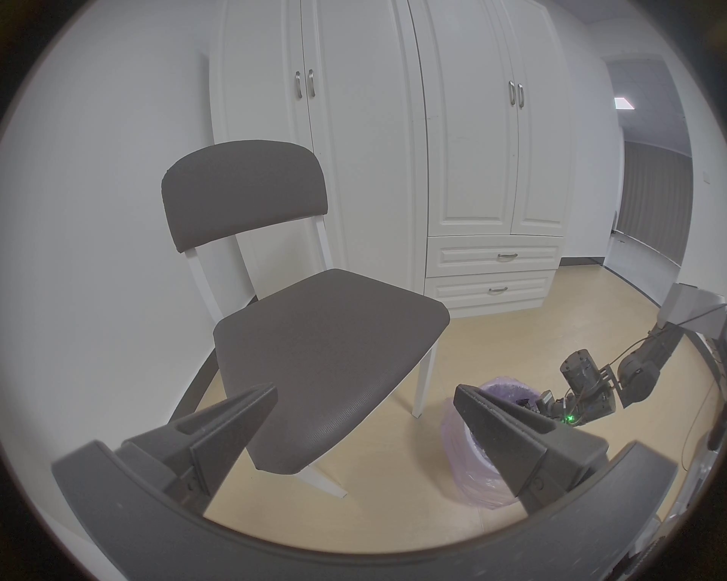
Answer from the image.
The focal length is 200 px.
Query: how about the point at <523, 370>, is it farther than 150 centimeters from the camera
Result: No.
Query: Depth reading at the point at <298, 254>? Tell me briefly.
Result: It's roughly 77.1 centimeters from the lens.
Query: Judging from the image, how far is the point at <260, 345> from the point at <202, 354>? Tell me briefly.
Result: About 69.1 centimeters, straight-line.
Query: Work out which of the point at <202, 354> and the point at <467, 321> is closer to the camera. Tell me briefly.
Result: That's the point at <202, 354>.
